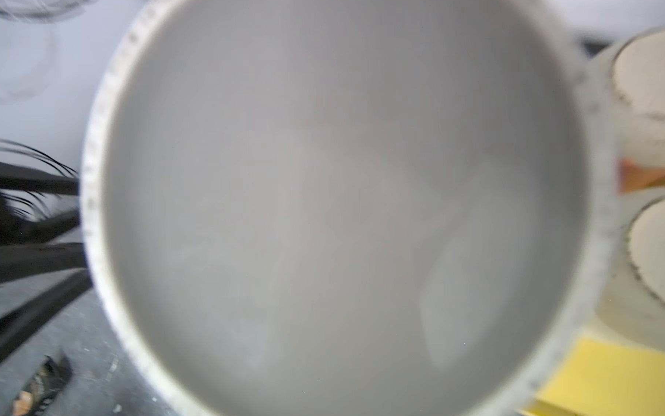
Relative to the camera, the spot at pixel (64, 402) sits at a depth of 303 mm.
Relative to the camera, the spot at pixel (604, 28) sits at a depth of 290 mm.
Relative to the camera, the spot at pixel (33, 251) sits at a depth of 104 mm.
